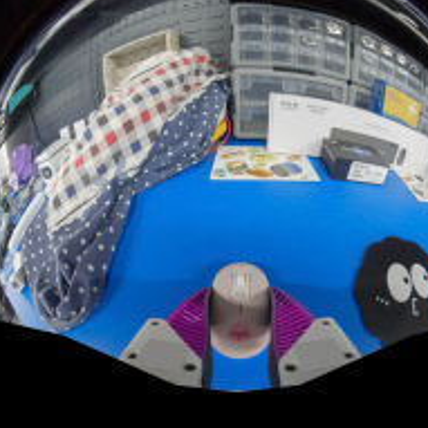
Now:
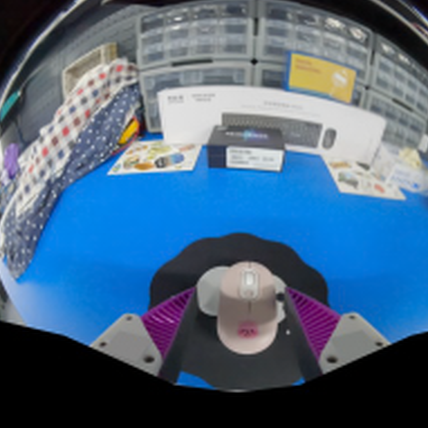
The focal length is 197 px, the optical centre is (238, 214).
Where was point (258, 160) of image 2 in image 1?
[371, 174]
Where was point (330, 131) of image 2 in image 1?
[402, 150]
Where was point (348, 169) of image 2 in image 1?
[413, 181]
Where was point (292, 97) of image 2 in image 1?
[383, 121]
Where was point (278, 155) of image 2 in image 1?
[384, 171]
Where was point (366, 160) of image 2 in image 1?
[420, 173]
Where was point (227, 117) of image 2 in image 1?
[335, 132]
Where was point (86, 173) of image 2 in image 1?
[171, 176]
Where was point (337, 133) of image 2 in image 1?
[407, 152]
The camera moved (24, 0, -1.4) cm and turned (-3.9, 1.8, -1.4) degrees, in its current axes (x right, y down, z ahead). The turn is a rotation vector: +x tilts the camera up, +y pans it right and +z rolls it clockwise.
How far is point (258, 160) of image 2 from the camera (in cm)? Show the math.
In image 1: (371, 174)
Lens distortion: too large to triangulate
Estimated depth ≈ 36.1 cm
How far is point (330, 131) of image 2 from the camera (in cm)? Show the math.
In image 1: (402, 150)
Lens distortion: too large to triangulate
Estimated depth ≈ 38.5 cm
